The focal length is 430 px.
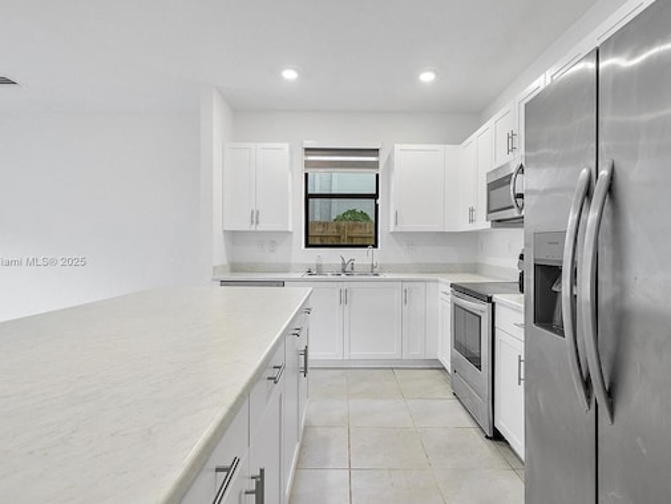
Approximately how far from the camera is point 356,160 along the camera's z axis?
480cm

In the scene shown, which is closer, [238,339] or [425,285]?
[238,339]

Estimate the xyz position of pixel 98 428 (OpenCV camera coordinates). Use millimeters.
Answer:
(-329, 246, 598)

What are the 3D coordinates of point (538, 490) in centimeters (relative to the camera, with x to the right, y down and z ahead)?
(70, 82, 146)

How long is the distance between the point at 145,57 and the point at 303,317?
268 cm

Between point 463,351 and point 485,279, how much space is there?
1.15 metres

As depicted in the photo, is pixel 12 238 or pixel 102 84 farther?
pixel 12 238

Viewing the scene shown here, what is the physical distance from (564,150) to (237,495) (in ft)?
4.16

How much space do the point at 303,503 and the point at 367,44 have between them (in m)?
3.01

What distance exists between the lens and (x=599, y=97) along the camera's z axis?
1.13 meters

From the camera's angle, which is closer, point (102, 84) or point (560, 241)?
point (560, 241)

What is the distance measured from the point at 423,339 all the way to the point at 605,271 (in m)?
3.16

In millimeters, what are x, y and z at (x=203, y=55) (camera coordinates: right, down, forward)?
(-1046, -1564, 3486)

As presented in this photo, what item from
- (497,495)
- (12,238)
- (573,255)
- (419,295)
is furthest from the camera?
(12,238)

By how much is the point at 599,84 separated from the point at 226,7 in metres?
2.44

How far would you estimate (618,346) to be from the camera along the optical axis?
1.02 metres

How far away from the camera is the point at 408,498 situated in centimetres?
199

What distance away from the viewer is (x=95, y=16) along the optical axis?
2947mm

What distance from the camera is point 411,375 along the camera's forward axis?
3.97m

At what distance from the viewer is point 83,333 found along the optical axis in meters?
1.25

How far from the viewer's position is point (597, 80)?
1145mm

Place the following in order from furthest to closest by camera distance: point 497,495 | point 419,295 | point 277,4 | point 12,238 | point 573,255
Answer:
point 12,238
point 419,295
point 277,4
point 497,495
point 573,255

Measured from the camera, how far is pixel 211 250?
160 inches
